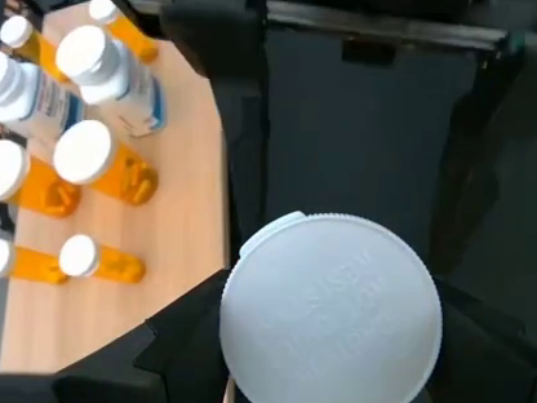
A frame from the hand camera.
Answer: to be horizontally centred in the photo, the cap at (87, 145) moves right.
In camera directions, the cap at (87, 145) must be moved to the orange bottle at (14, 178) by 0.056 meters left, 0.021 meters down and 0.012 meters forward.
